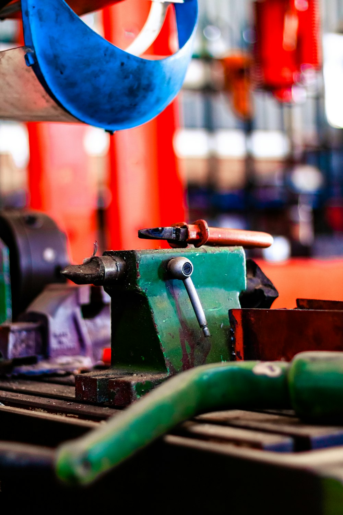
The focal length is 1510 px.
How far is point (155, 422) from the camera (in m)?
1.654
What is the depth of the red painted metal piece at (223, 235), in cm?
199.7
